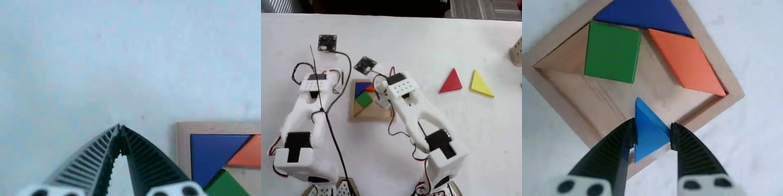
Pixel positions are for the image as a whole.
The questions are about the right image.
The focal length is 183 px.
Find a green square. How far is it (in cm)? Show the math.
Location: (612, 50)
Opposite edges: (607, 78), (616, 26)
Size in the image = √((616 − 607)² + (78 − 26)²) = 53 px
True size ≈ 3.5 cm
Depth = focal length × true size / size in the image = 183 × 3.5 / 53 = 12.1 cm
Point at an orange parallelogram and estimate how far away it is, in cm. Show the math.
Location: (685, 61)
Opposite edges: (672, 71), (703, 52)
Size in the image = √((703 − 672)² + (71 − 52)²) = 36 px
True size ≈ 2.5 cm
Depth = focal length × true size / size in the image = 183 × 2.5 / 36 = 12.7 cm
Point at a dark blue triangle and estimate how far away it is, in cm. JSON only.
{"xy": [644, 14], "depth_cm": 12.0}
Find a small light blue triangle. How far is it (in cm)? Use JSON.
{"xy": [646, 128], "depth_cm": 12.2}
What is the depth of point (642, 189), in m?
0.170
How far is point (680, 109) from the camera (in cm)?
14.7
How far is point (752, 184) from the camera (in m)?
0.182
